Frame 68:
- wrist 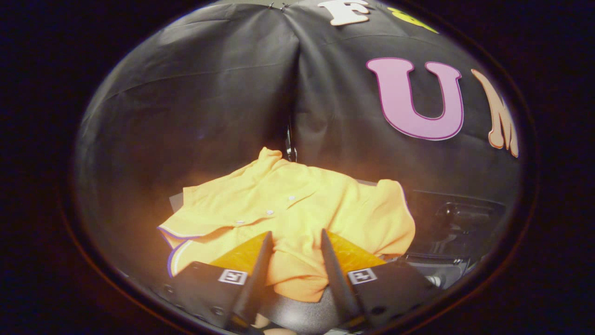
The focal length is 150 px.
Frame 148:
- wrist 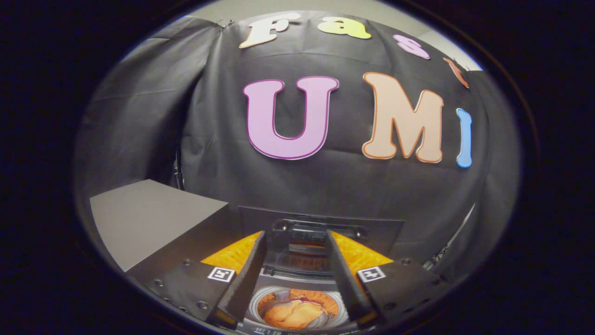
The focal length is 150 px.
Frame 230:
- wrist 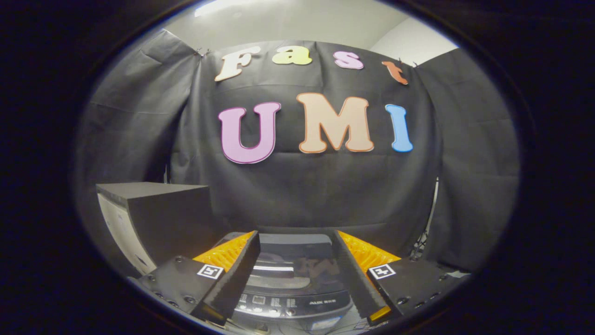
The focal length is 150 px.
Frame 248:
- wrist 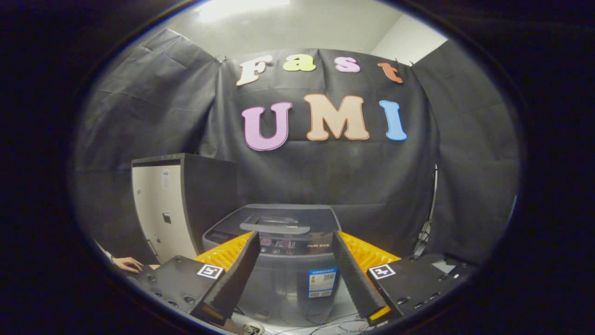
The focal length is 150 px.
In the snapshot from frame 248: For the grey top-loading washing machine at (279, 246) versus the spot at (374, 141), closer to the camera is the grey top-loading washing machine at (279, 246).
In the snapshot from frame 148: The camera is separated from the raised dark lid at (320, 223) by 262 millimeters.
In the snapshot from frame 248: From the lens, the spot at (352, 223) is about 766 millimeters away.
